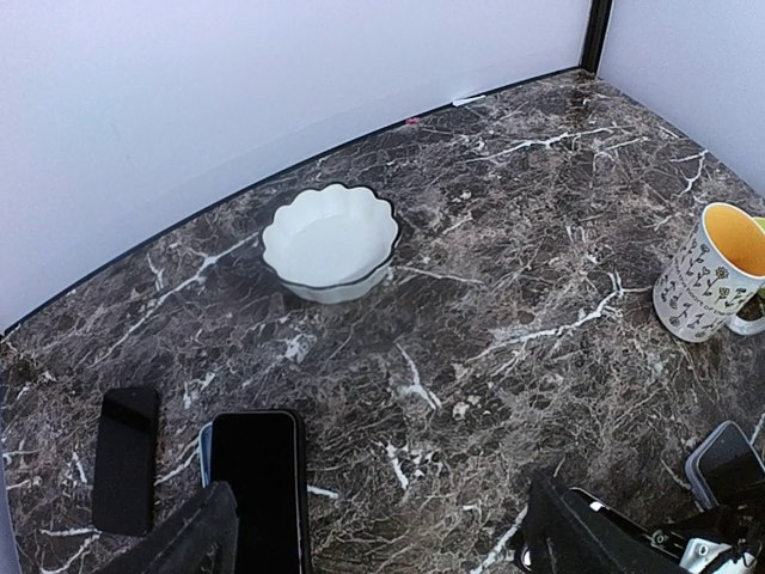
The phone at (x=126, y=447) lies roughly 34.3cm from the fingertips.
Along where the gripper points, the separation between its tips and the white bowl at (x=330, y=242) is 35.3cm.
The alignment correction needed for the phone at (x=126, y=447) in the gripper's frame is 23.8cm left and 18.2cm down.
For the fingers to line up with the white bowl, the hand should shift 4.9cm left.
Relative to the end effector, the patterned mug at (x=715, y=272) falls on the right.
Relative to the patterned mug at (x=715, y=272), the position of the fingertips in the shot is lower.
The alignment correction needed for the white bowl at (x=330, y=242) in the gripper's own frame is 4.9cm left and 4.4cm down.
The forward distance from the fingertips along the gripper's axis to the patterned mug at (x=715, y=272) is 18.0cm.
